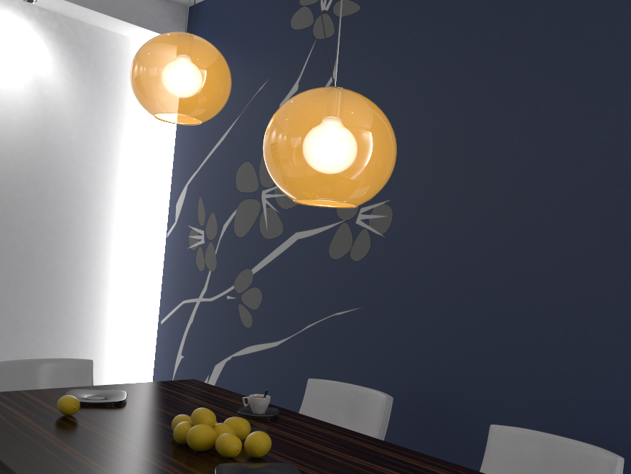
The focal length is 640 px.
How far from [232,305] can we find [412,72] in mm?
2076

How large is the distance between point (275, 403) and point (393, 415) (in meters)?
1.00

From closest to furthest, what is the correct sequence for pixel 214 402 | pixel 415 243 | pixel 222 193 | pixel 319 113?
pixel 319 113 → pixel 214 402 → pixel 415 243 → pixel 222 193

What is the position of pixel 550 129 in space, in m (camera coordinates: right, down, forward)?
(1.07, -0.49, 2.88)

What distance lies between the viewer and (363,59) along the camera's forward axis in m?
3.83

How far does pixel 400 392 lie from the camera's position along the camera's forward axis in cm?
337

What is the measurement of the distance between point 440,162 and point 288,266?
4.28ft

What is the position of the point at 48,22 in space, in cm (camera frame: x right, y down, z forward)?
(-206, -166, 500)

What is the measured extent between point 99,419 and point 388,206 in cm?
195

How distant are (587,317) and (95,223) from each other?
3.96 meters

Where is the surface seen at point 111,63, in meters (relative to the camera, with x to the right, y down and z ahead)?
(-1.69, -1.44, 5.34)

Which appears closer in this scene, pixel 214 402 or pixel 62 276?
pixel 214 402

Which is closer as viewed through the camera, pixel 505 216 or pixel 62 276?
pixel 505 216

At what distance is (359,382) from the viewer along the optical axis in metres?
3.60

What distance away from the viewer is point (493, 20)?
3.17m

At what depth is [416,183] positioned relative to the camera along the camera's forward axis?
343 centimetres

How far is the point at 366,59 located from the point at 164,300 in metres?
2.65

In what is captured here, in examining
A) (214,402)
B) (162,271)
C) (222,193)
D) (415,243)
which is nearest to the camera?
(214,402)

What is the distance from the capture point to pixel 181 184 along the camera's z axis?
525cm

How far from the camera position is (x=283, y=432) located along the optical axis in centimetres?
220

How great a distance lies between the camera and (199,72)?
2.18 metres

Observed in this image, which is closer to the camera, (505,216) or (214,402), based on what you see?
(214,402)

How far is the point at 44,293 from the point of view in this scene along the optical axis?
16.4ft
